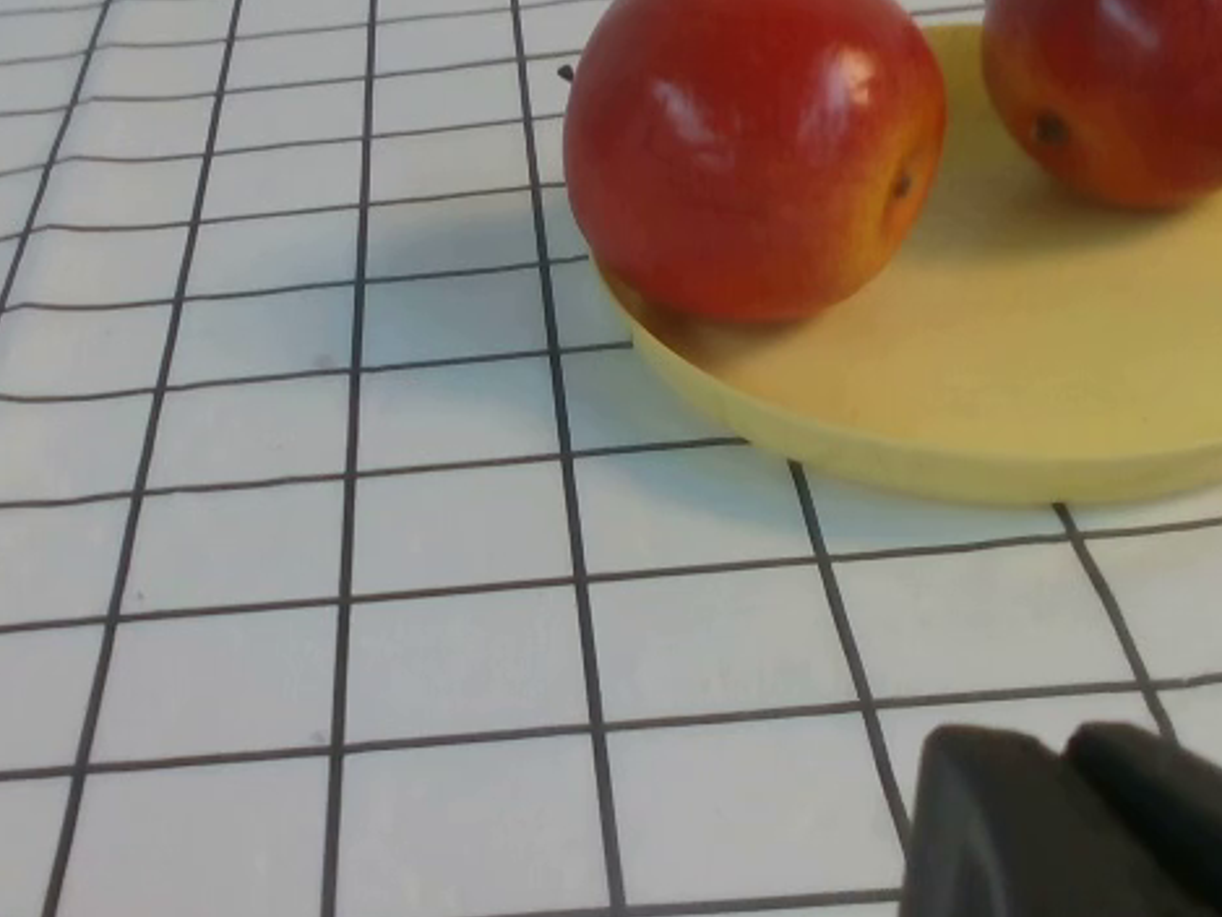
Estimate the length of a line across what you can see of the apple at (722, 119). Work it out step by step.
Actual size ~ 8.1 cm
Edges: (583, 50), (916, 217)
Apparent size = sqrt((916 - 583)**2 + (217 - 50)**2) = 373 px
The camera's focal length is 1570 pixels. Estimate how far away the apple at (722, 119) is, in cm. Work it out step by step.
Depth = focal length * actual size / apparent size = 1570 * 8.1 / 373 = 34.1 cm
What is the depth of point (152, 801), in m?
0.290
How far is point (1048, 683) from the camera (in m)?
0.284
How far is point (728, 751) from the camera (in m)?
0.282
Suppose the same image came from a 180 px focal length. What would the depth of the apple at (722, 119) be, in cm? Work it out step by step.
Depth = focal length * actual size / apparent size = 180 * 8.1 / 373 = 3.9 cm
